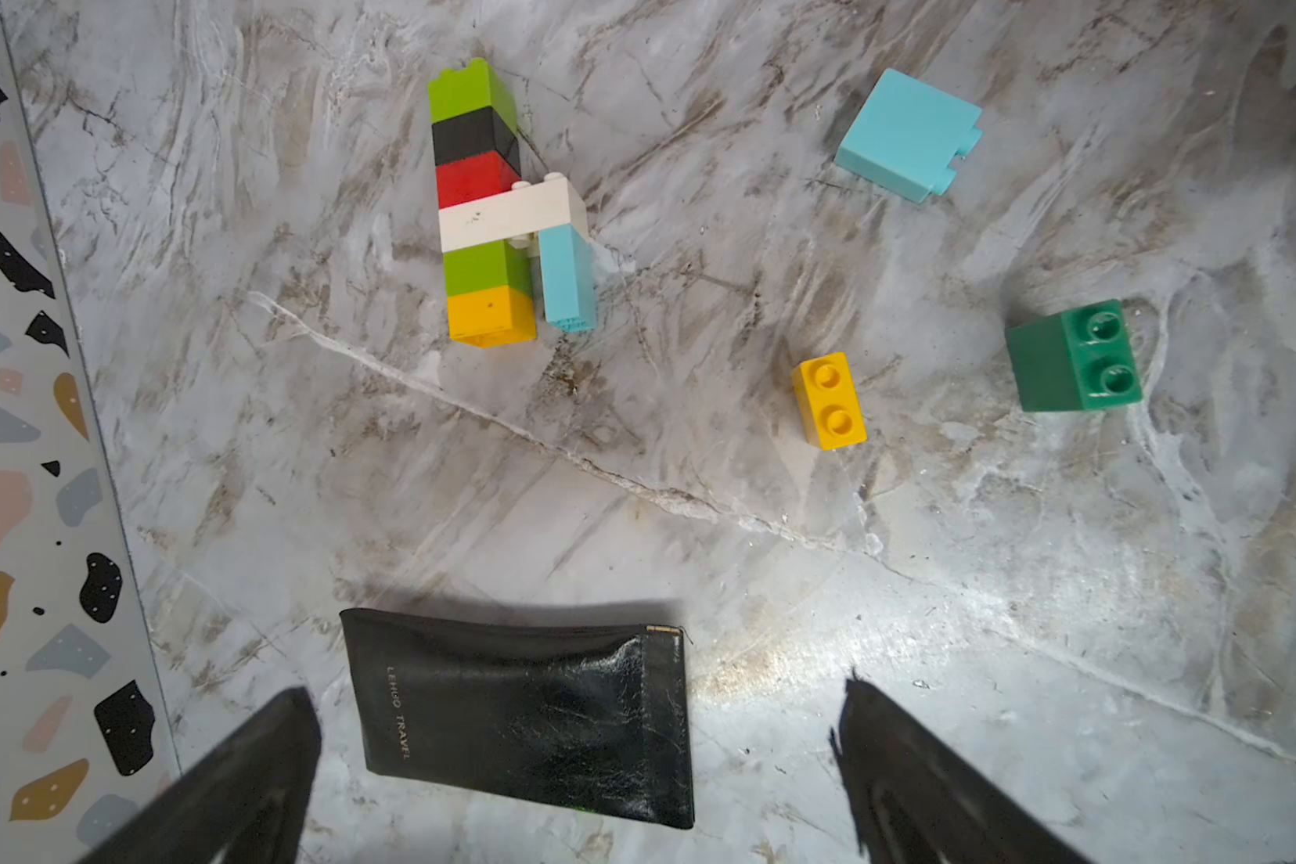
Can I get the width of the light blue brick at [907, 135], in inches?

1.6

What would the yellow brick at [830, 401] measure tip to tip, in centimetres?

3.2

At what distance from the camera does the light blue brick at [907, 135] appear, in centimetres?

20.8

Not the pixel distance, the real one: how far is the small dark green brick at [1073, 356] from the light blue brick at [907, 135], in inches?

3.9

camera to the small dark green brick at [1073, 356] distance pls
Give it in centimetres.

17.6

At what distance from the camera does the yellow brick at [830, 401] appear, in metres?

0.195

